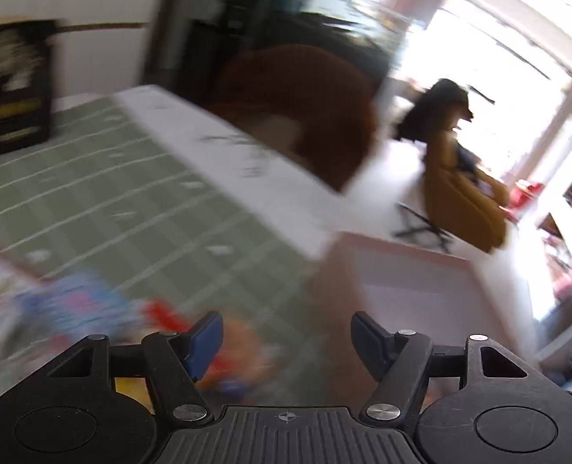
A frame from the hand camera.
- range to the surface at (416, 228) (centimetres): 213.2
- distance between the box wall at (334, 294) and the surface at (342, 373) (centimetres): 7.1
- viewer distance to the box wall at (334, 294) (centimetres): 28.4
